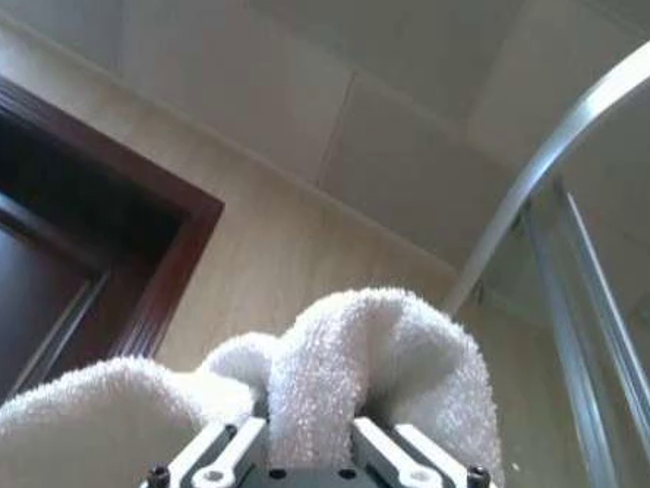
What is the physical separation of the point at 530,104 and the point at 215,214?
78.5 centimetres

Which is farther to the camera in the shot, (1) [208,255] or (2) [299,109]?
(2) [299,109]

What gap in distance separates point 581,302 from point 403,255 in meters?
0.67

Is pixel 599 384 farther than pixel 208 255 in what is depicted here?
No

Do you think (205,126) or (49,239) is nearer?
(49,239)

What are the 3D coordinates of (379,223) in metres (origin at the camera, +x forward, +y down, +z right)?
(1.403, -0.045, 0.154)

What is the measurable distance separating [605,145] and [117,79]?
4.061 feet

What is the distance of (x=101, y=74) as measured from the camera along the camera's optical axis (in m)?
1.30

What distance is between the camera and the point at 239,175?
4.225 feet

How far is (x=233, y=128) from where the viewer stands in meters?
1.33

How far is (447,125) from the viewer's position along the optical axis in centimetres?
125.5

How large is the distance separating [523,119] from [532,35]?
0.493 feet

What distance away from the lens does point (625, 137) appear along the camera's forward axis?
1.14 metres

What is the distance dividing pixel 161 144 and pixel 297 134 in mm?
367

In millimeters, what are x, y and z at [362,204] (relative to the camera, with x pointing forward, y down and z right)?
(1385, -85, 102)

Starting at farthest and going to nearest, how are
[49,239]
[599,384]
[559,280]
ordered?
[49,239] → [559,280] → [599,384]

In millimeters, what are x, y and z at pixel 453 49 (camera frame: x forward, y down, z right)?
(1177, -348, 300)

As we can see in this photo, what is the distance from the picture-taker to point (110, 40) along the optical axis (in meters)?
1.26

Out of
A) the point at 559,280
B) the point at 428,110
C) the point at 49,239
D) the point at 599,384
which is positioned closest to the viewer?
the point at 599,384

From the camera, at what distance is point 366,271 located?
4.228 feet

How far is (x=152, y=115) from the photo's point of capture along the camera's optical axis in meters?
1.29

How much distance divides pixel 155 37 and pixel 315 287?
0.66 meters

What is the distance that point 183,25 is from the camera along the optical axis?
1222 millimetres
